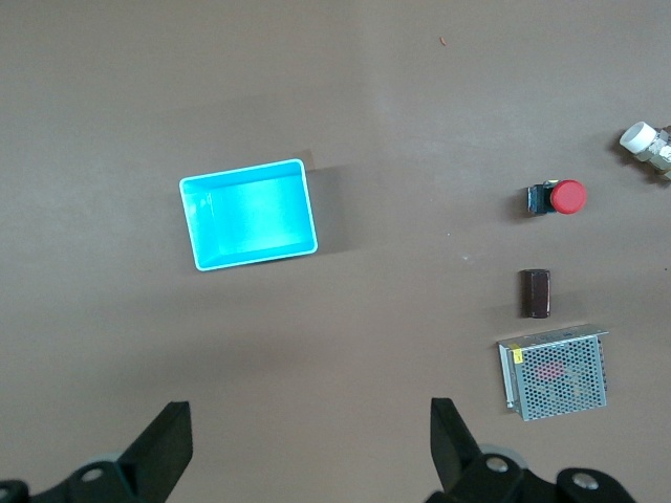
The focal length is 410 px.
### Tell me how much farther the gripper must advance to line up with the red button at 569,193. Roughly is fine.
12 inches

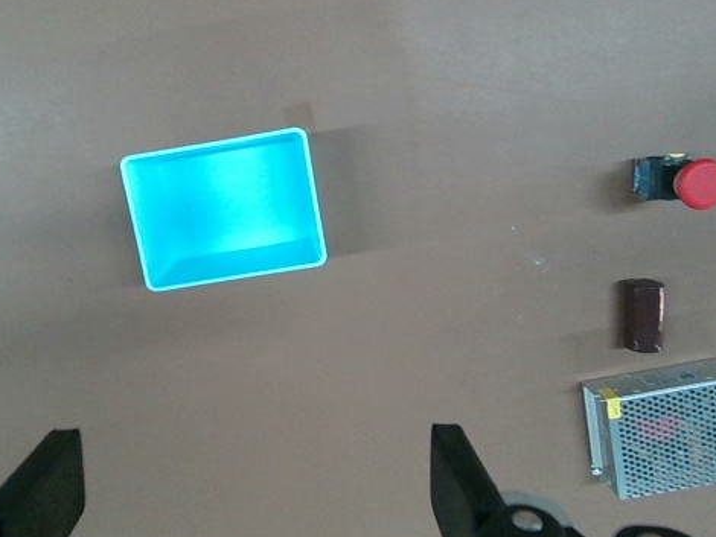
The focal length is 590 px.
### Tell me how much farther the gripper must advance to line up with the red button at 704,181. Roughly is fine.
11 inches

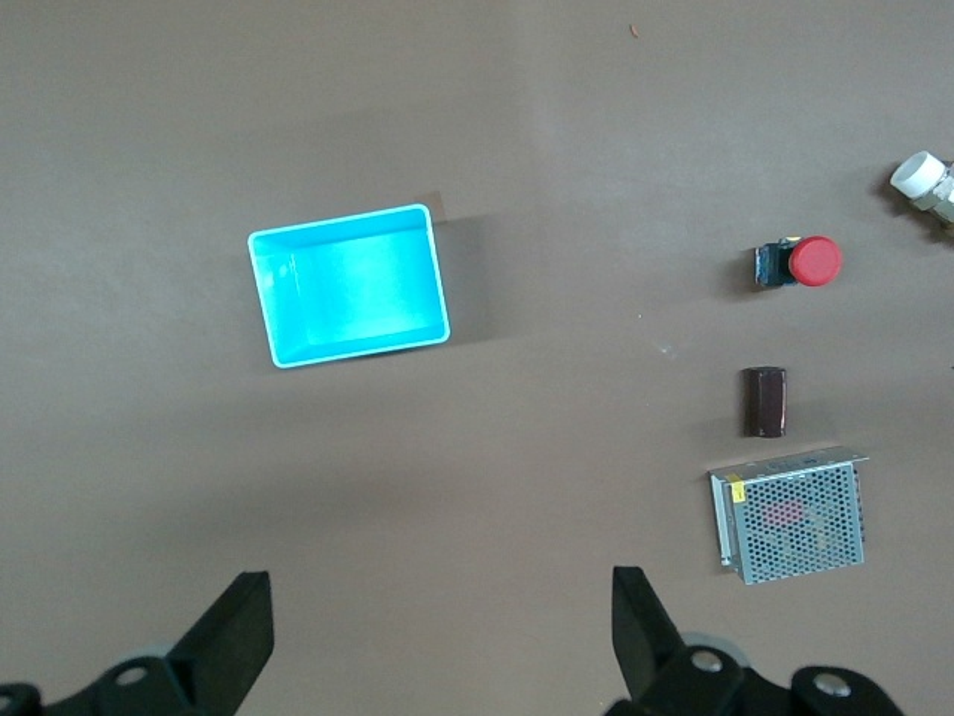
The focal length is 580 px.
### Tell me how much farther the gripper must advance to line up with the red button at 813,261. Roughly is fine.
11 inches

